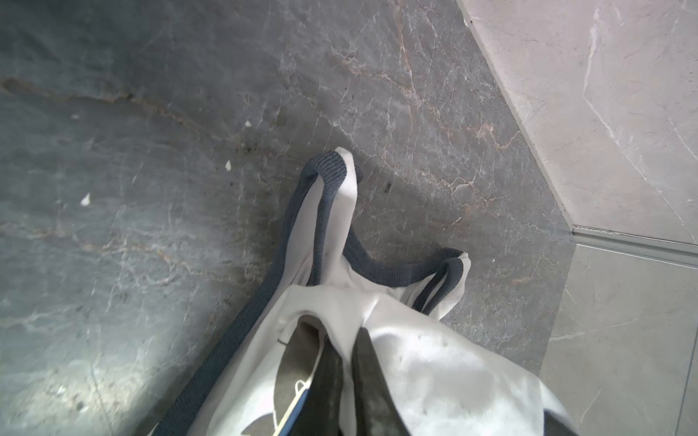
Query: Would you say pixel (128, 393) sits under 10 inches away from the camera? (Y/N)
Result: Y
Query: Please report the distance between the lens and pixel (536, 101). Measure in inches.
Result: 13 inches
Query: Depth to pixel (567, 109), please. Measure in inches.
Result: 13 inches
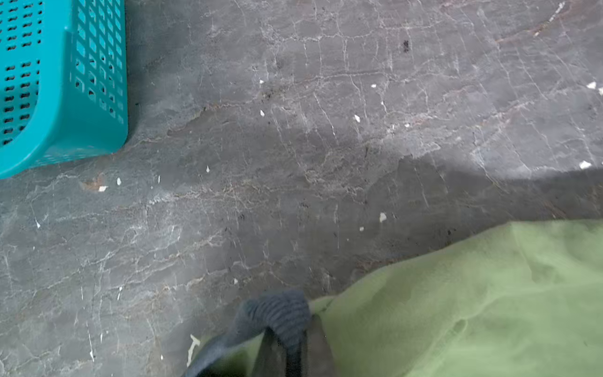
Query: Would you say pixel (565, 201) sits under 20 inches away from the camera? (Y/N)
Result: Y
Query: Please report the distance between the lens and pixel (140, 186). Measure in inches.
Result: 10 inches
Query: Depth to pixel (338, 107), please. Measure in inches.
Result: 9 inches
